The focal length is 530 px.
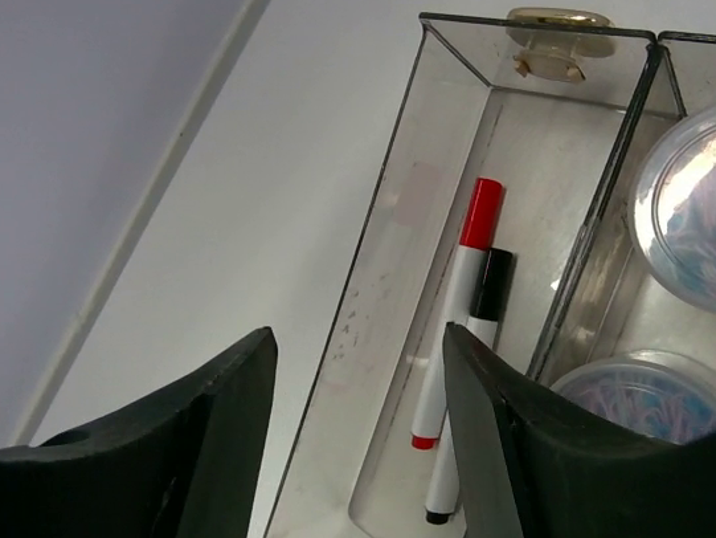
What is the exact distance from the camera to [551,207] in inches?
8.51

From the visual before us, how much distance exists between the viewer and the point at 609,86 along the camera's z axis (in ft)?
0.615

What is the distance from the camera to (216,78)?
1.231 ft

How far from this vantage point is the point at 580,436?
2.84 inches

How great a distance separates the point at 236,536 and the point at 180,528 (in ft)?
0.107

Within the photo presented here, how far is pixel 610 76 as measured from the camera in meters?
0.179

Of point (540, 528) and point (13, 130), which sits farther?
point (13, 130)

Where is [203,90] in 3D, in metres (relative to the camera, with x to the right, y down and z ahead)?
(-0.112, -0.129, 0.384)

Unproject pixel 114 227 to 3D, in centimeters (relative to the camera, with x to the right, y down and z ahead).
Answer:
(-19.6, -3.4, 42.7)

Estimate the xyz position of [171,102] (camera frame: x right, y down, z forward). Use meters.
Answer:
(-0.135, -0.120, 0.383)

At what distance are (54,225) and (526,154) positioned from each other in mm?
344

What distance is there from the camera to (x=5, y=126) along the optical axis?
329 mm

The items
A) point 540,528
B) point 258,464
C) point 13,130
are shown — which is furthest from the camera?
point 13,130

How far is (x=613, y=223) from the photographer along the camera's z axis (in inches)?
6.38

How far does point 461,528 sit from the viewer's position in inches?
8.94

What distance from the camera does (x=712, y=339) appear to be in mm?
178

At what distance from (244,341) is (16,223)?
325 mm

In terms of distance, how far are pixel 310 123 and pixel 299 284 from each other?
92 millimetres

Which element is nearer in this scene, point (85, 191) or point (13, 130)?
point (13, 130)

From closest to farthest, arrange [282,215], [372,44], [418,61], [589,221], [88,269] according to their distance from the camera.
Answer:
[589,221]
[418,61]
[372,44]
[282,215]
[88,269]

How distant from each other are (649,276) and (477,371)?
0.406 ft

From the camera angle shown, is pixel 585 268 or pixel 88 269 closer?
pixel 585 268

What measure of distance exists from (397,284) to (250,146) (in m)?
0.155
